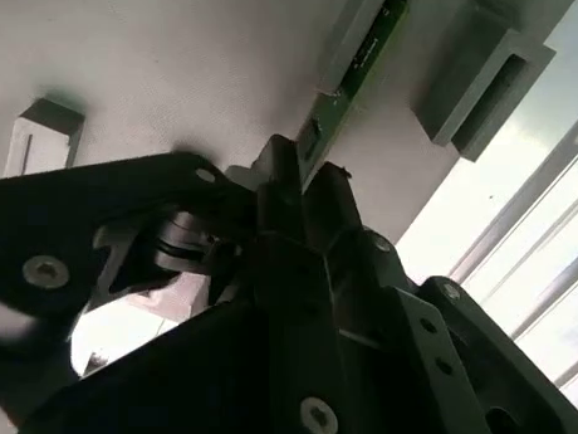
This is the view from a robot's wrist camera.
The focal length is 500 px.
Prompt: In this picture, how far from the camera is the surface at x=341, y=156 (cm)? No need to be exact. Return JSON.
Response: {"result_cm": 17}

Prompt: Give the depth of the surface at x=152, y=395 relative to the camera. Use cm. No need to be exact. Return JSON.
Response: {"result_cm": 7}

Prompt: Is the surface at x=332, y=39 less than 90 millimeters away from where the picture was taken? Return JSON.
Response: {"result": false}

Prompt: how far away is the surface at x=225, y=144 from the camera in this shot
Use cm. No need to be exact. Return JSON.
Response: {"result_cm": 17}

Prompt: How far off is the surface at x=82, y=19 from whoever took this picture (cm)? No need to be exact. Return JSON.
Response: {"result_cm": 14}

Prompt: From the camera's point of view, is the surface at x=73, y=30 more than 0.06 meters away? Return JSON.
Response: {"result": true}

